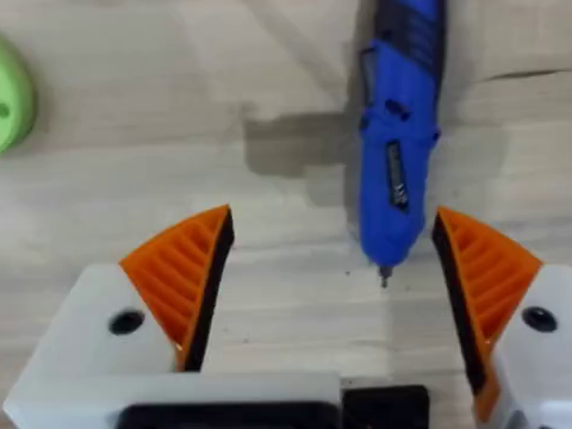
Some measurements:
1. At which pixel can you see a screwdriver, and how far away, in cm? (Use "None" if it's out of view.)
(397,154), 28 centimeters
2. Of the surface at (297,359) and the surface at (267,157), which lies nearer to the camera?
the surface at (267,157)
3. From this vantage point, how far off is the surface at (464,406)?
approximately 41 centimeters
